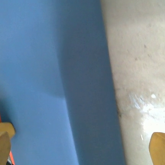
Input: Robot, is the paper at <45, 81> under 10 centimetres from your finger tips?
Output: Yes
